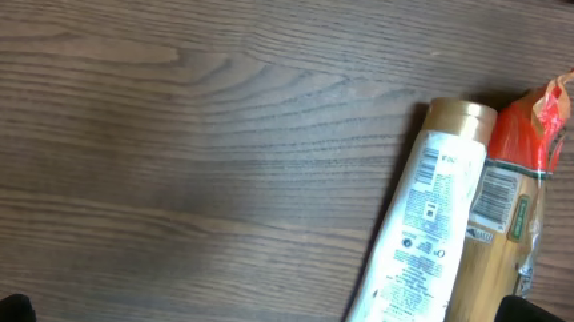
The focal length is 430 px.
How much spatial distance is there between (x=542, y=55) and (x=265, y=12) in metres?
0.229

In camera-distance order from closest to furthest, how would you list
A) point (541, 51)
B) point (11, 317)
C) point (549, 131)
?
point (11, 317), point (549, 131), point (541, 51)

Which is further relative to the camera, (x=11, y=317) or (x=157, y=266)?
(x=157, y=266)

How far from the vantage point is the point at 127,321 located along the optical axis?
32.6cm

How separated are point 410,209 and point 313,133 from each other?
0.092 metres

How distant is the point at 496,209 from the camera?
0.318m

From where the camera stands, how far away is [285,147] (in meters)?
0.338

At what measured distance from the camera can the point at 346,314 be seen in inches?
13.86

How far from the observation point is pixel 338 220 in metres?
0.347

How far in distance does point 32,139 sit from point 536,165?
361 mm

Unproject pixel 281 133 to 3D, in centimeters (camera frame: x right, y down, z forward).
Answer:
(-0.5, -2.1, 33.7)

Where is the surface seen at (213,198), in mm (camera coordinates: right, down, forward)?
(-57, 29, 331)

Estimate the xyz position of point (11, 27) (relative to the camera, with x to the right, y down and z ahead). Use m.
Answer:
(-0.202, -0.098, 0.303)

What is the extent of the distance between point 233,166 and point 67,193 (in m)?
0.127

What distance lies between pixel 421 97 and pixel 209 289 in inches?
8.90

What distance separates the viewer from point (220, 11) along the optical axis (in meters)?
0.326

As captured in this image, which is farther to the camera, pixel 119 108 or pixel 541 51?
pixel 541 51

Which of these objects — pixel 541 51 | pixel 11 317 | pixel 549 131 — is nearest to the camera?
pixel 11 317

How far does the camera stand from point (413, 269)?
1.071 ft

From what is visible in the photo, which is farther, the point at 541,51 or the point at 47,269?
the point at 541,51

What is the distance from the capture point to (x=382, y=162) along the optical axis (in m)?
0.350

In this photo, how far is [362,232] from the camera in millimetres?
351

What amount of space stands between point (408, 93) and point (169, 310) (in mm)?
254
